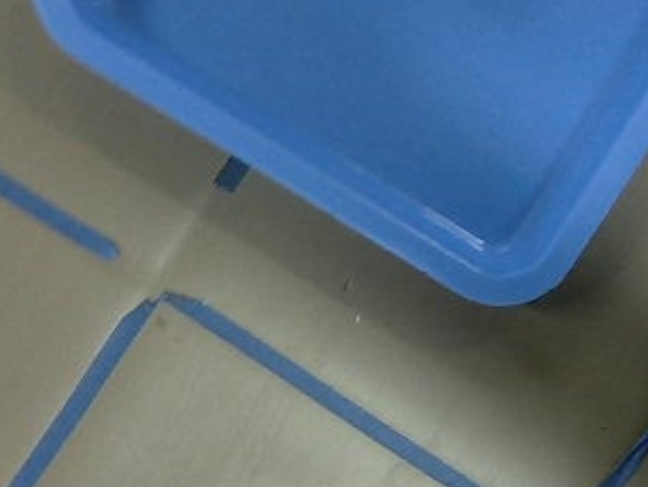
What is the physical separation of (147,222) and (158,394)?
0.08 m

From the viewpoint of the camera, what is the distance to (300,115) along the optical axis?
1.527ft

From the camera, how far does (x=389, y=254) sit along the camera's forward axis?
18.57 inches

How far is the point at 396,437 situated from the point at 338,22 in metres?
0.20

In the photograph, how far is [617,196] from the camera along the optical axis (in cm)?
43.4

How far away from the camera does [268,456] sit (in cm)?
48.5

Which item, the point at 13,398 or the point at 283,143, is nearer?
the point at 283,143

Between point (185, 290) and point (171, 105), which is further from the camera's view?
point (185, 290)

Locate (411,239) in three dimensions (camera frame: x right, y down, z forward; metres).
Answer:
(0.039, -0.002, 0.438)

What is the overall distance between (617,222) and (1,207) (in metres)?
0.29

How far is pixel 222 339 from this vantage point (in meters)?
0.48

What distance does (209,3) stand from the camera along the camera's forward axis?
463 millimetres

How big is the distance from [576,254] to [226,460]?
0.20m

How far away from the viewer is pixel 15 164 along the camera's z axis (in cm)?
47.8

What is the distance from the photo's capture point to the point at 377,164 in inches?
18.34

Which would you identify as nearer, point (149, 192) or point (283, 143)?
point (283, 143)

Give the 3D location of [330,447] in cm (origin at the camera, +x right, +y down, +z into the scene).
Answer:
(0.3, 10.0, 48.3)

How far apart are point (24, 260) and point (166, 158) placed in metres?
0.08

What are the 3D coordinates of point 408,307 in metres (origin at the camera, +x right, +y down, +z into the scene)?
(0.041, 0.031, 0.474)

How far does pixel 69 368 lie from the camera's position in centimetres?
48.6

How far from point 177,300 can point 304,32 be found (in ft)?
0.46
